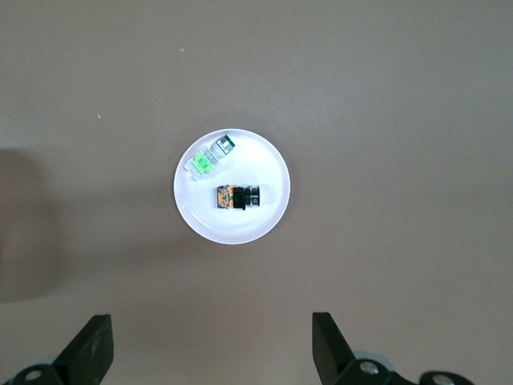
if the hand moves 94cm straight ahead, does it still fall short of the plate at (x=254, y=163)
No
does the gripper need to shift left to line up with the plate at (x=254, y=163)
No
